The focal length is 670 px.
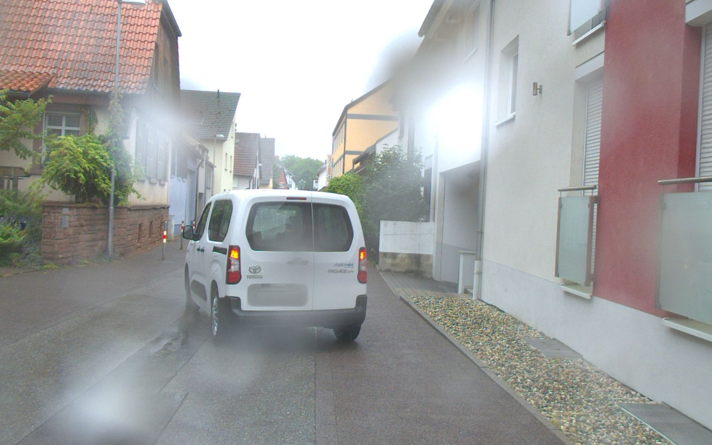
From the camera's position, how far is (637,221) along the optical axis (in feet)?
21.4

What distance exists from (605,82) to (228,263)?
15.8ft

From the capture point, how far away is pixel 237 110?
2223 inches

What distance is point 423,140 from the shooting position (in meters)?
22.4

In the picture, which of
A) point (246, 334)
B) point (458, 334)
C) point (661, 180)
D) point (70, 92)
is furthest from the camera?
point (70, 92)

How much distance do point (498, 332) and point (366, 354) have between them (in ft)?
7.49

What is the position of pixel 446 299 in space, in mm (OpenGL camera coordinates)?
(1664, -1351, -12386)

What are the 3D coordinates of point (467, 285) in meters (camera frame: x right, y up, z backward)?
(2.39, -1.28, -14.51)

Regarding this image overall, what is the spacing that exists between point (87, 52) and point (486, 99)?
11919mm

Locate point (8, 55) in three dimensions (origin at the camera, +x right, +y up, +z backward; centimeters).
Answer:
(-951, 436, -1822)

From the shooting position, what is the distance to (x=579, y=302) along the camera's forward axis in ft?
26.1

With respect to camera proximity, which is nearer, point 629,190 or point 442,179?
point 629,190

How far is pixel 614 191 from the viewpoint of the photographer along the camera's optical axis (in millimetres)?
7078

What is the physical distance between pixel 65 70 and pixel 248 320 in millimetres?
13813

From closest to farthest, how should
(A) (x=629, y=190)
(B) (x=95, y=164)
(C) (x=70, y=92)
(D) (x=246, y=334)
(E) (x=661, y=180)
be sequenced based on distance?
(E) (x=661, y=180) → (A) (x=629, y=190) → (D) (x=246, y=334) → (B) (x=95, y=164) → (C) (x=70, y=92)

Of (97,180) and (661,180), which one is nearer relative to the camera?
(661,180)

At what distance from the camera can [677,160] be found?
5.80 m

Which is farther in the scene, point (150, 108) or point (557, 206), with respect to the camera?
point (150, 108)

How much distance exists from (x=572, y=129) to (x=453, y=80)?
29.7 ft

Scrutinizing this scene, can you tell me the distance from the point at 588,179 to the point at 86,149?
463 inches

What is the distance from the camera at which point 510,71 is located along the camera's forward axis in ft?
39.6

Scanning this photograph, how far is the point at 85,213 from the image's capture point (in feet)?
51.7

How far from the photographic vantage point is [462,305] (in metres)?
11.7
